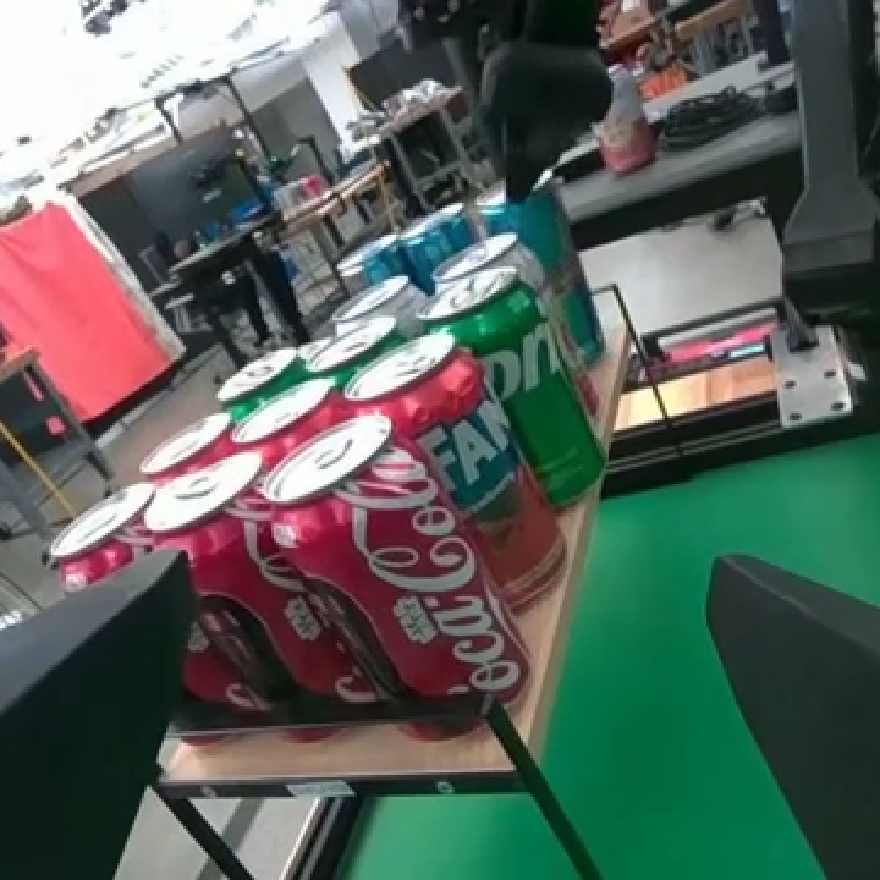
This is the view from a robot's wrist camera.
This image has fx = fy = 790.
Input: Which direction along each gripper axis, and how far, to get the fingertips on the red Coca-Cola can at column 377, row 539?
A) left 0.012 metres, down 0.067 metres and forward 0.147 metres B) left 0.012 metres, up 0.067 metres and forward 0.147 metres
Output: A
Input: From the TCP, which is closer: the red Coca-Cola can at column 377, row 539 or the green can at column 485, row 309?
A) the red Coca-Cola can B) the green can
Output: A
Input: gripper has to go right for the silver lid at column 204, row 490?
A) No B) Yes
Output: A
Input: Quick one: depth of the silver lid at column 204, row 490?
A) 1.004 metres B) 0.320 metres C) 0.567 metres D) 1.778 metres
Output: B
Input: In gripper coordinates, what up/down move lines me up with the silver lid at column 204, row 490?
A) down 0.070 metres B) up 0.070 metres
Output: A
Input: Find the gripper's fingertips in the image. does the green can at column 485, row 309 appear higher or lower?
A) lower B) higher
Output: B
